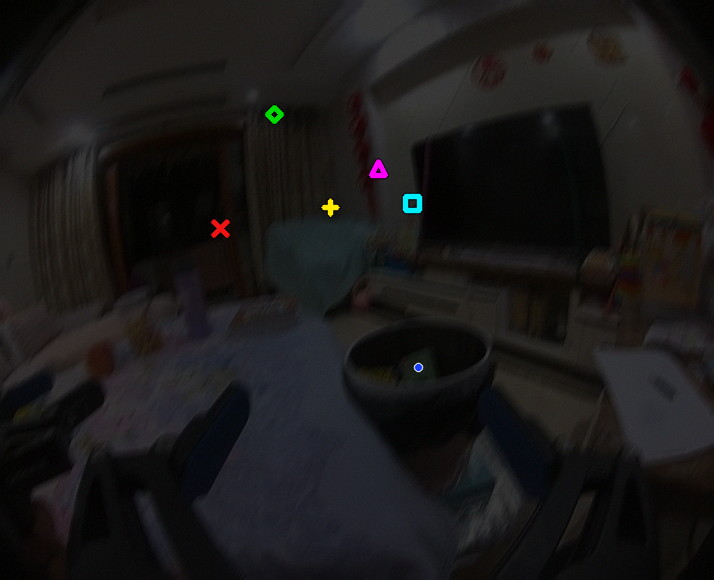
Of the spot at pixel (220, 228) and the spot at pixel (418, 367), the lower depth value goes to the spot at pixel (418, 367).
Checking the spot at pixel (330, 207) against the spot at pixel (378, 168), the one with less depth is the spot at pixel (378, 168).
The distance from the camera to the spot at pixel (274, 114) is 235 cm.
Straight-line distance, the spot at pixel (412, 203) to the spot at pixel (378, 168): 44 cm.
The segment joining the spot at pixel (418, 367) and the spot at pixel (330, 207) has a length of 290 cm.
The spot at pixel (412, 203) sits 203 cm from the camera.
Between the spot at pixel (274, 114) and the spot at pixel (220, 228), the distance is 175 cm.
